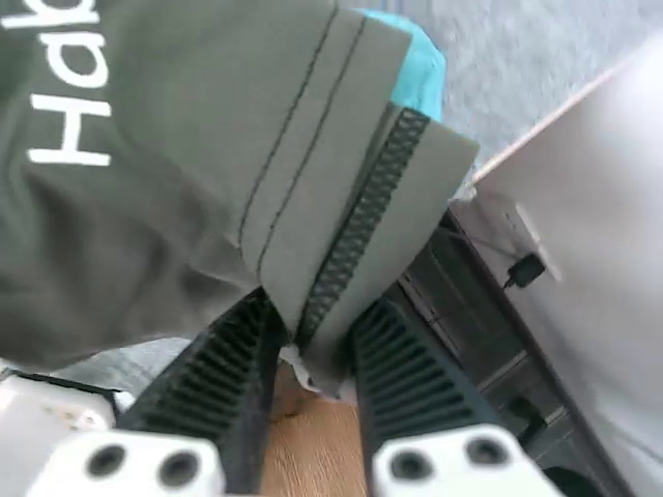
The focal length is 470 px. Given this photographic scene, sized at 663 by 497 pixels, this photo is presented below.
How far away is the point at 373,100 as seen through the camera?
0.11 meters

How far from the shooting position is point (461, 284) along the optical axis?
111.9 cm

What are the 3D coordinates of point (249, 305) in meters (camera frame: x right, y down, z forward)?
(-0.020, 0.017, 0.121)

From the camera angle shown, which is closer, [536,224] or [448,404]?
[448,404]

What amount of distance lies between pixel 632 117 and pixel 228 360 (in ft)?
1.65

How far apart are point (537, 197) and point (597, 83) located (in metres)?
0.41

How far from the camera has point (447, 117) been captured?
0.929ft

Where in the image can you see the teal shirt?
(420, 62)

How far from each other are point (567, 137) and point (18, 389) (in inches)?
22.92

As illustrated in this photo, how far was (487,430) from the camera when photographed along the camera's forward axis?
0.08 meters

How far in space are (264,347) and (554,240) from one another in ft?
2.35

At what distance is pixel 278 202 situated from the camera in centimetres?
12.2

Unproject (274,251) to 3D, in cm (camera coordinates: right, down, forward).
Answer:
(-1.4, 0.2, 12.3)

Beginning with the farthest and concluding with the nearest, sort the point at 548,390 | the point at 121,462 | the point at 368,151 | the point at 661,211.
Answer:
the point at 548,390 > the point at 661,211 > the point at 368,151 > the point at 121,462

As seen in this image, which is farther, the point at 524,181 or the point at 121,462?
the point at 524,181

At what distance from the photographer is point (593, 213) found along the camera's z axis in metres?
0.60

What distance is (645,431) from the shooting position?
868 millimetres

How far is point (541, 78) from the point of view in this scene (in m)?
0.29
